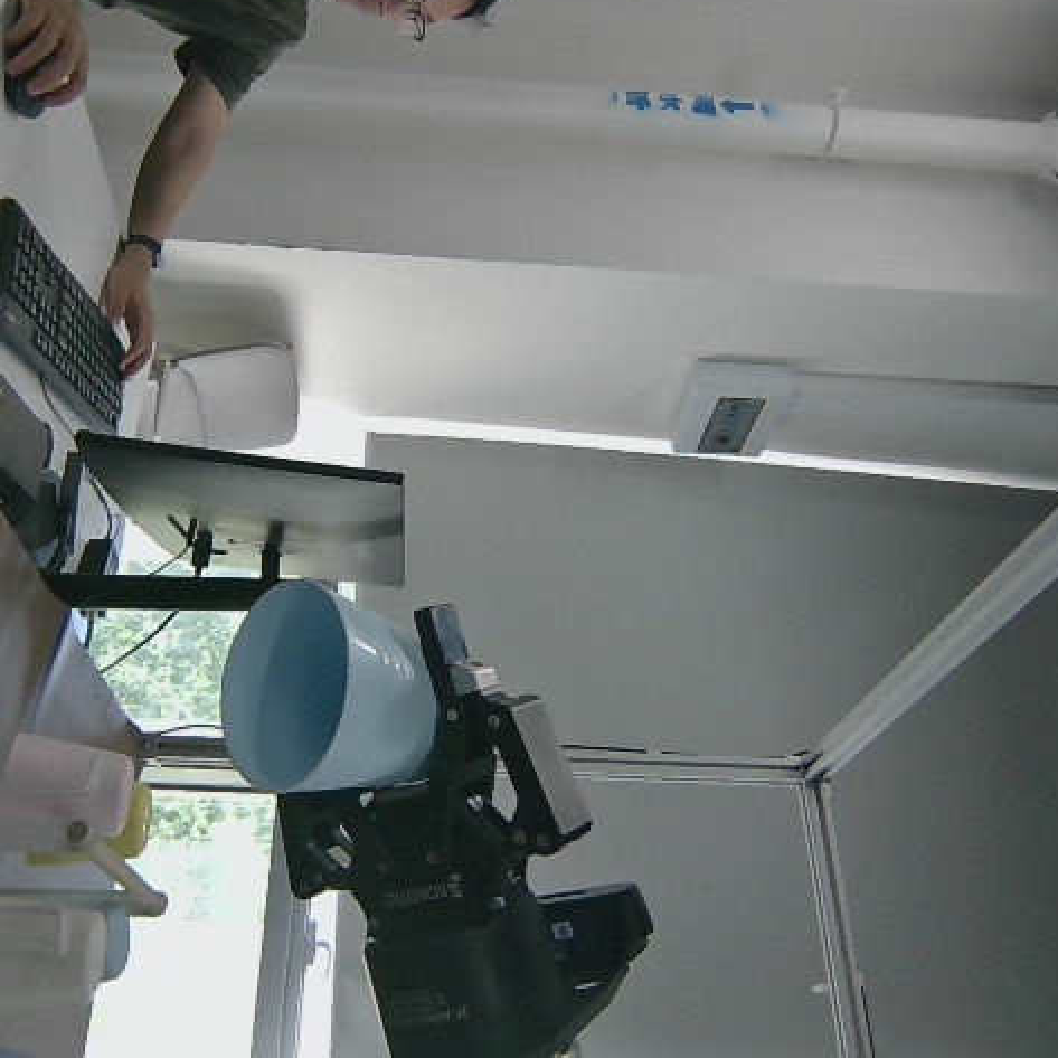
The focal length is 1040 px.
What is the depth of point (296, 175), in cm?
238.8
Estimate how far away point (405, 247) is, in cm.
233.1
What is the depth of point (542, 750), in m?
0.449
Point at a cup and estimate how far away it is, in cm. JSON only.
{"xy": [343, 716], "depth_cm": 42.2}
